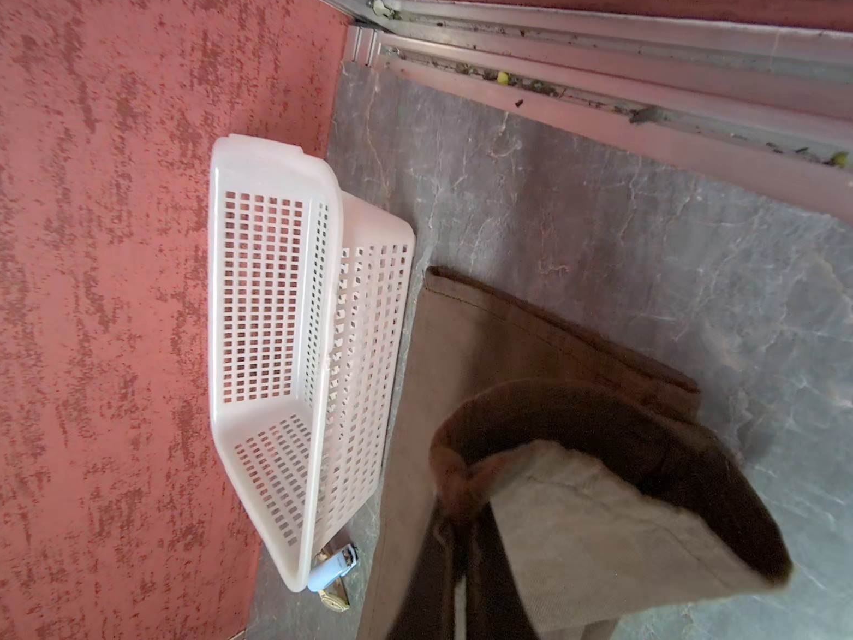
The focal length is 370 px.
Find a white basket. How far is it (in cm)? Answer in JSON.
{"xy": [309, 252], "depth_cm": 45.8}
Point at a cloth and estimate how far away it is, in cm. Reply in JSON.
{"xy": [487, 341], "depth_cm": 28.2}
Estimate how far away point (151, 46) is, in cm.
32.4
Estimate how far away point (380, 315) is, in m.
0.311
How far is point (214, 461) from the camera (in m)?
0.570
